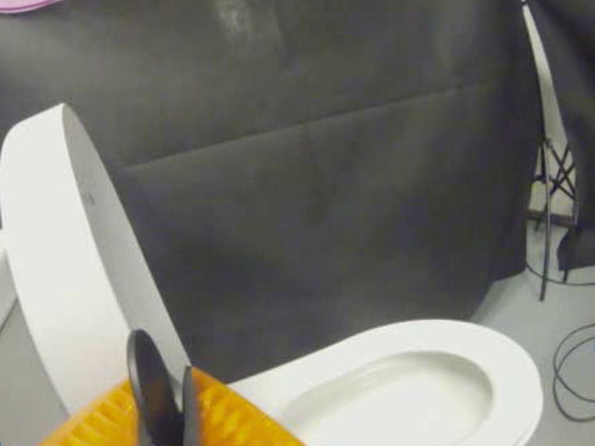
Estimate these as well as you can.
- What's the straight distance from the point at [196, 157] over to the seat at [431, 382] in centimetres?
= 52.7
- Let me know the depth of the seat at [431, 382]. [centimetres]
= 52.5
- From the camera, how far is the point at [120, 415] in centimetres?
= 10.3
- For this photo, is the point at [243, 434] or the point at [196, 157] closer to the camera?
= point at [243, 434]
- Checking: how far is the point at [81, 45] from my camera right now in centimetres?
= 57.6
